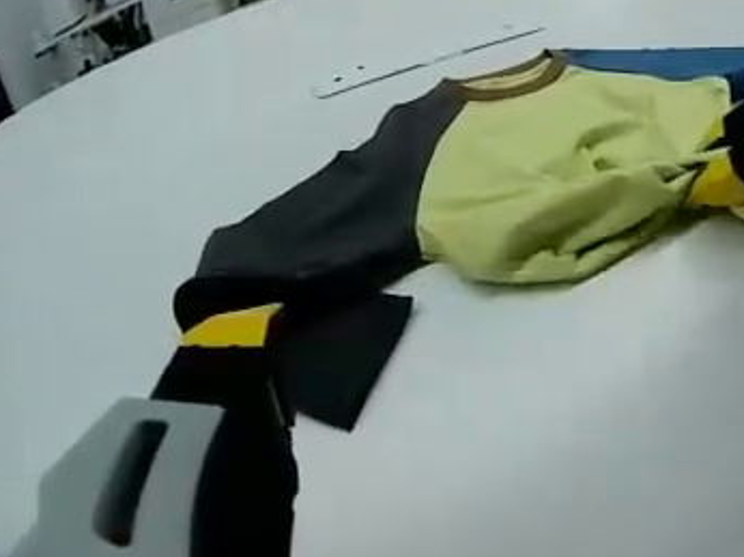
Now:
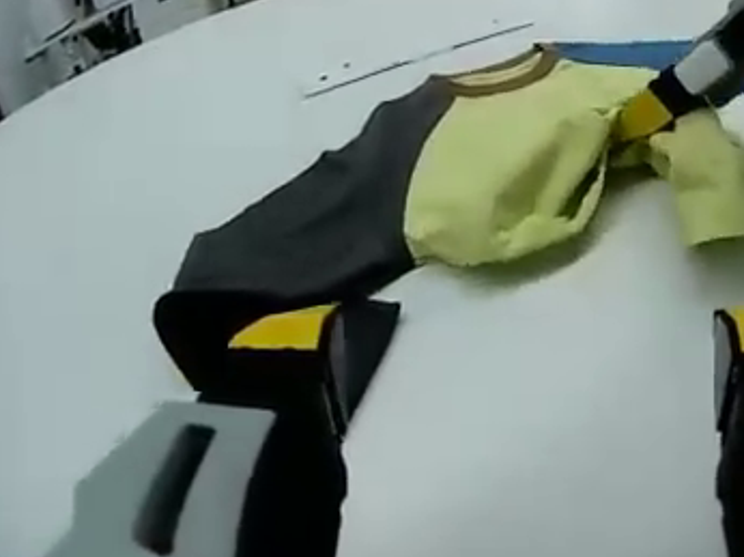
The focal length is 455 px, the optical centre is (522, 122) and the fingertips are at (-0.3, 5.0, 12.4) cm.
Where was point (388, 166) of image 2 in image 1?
[402, 167]
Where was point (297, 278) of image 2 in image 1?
[316, 273]
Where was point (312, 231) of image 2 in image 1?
[330, 228]
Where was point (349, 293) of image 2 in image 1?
[363, 287]
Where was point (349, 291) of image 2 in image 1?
[364, 285]
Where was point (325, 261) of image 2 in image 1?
[342, 257]
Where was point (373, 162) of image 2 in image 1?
[387, 163]
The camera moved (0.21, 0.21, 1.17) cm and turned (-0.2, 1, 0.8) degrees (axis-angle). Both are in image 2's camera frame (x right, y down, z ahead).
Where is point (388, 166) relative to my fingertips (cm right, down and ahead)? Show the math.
In image 1: (402, 167)
Lens distortion: small
With the camera's turn undone = (402, 167) rotated by (0.2, -1, -0.8) degrees = (394, 167)
Disparity in x = 394 - 388 = 6 px, too small to triangulate
Depth by eye ~ 32.4 cm
Right of the camera ~ -9.9 cm
Down from the camera ~ 3.3 cm
Offset = (right, down, depth) - fingertips = (-9.9, 3.3, 32.4) - (-0.3, 5.0, 12.4) = (-9.6, -1.7, 20.0) cm
Is that point where the fingertips would close? no
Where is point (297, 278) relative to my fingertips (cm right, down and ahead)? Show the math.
In image 1: (316, 273)
Lens distortion: too large to triangulate
Depth by eye ~ 23.3 cm
Right of the camera ~ -13.3 cm
Down from the camera ~ 9.2 cm
Offset = (right, down, depth) - fingertips = (-13.3, 9.2, 23.3) - (-0.3, 5.0, 12.4) = (-13.0, 4.2, 10.9) cm
Is that point where the fingertips would close? no
